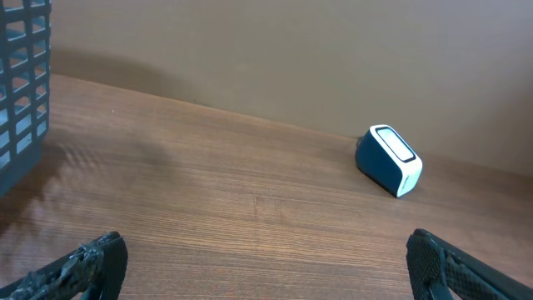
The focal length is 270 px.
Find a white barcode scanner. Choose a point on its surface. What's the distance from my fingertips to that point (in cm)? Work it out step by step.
Where the fingertips would meet: pixel (265, 246), depth ≈ 9.5 cm
White barcode scanner: pixel (387, 161), depth ≈ 48.4 cm
Forward = object depth - fingertip depth = 48.4 - 9.5 = 38.9 cm
Right of the fingertips ≈ 21.5 cm
Down from the fingertips ≈ -1.5 cm
Straight-line distance = sqrt(forward^2 + right^2 + down^2) = sqrt(38.9^2 + 21.5^2 + (-1.5)^2) = 44.5 cm
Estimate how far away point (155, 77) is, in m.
0.57
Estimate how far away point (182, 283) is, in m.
0.25
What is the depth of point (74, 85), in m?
0.51
